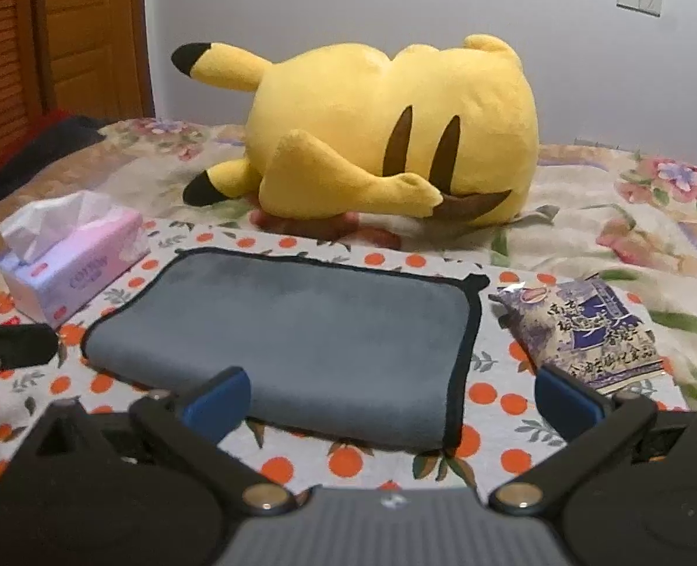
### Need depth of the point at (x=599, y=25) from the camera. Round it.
Roughly 1.10m.

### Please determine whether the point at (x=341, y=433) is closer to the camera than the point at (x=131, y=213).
Yes

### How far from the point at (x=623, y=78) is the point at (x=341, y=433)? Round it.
About 1.56m, straight-line.

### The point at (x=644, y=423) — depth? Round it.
Its depth is about 0.07m.

